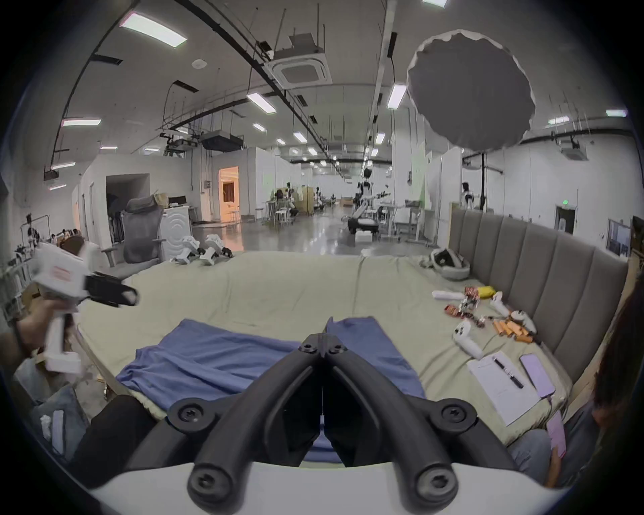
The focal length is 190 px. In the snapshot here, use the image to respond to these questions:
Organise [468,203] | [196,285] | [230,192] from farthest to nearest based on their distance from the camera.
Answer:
[230,192] > [468,203] > [196,285]

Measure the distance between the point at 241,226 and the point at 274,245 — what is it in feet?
9.322

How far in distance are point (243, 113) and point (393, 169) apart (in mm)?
5989

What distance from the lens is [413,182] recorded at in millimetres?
3955

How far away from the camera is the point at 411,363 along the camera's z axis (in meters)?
0.375

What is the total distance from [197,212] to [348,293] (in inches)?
315.24

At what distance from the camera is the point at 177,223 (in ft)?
7.455

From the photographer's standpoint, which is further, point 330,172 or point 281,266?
point 330,172

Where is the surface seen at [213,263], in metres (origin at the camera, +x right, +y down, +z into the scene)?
(-0.662, 0.031, 1.049)

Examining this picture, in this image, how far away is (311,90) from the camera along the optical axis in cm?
501.7

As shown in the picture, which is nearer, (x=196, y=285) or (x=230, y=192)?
(x=196, y=285)

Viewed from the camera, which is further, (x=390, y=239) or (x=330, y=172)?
(x=330, y=172)

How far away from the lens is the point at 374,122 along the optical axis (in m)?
5.720

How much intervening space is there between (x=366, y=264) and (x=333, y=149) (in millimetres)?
7822

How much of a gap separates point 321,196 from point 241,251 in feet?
20.632

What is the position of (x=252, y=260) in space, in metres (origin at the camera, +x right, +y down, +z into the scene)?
(-0.417, 0.017, 1.102)

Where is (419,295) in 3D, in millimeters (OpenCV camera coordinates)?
(386, 149, 682)

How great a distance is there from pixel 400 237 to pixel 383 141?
4891 mm

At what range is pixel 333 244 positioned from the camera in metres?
3.600

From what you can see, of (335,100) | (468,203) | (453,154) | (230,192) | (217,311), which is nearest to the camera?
(217,311)

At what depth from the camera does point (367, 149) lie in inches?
270.37

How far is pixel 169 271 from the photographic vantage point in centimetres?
90.7

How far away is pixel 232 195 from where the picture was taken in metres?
7.019
